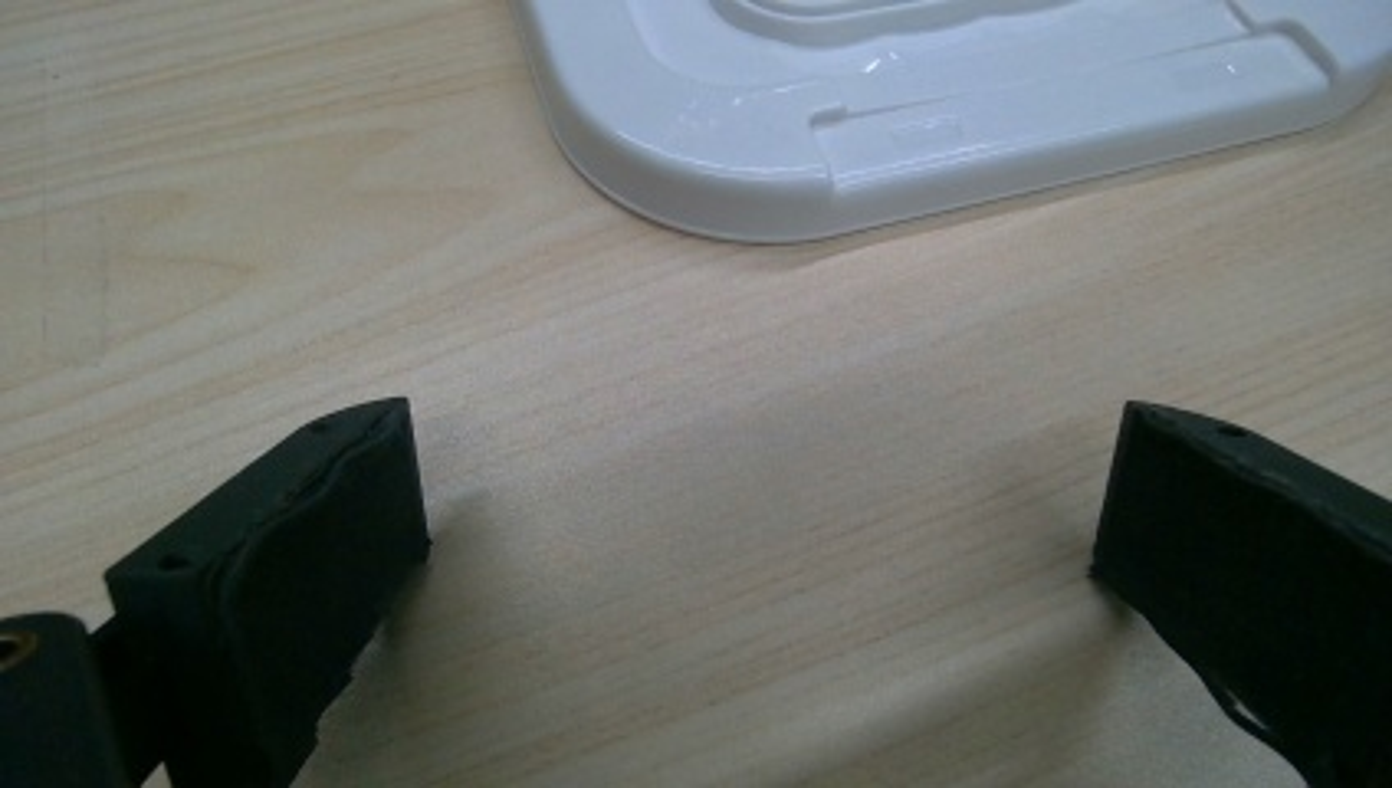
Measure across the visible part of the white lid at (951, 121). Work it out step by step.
Real size ≈ 14.1 cm
Edge pixels: (553, 121), (1327, 121)
Size in pixels = 1327 - 553 = 774 px
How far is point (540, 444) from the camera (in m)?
0.106
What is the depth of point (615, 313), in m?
0.115
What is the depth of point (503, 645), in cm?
9.3
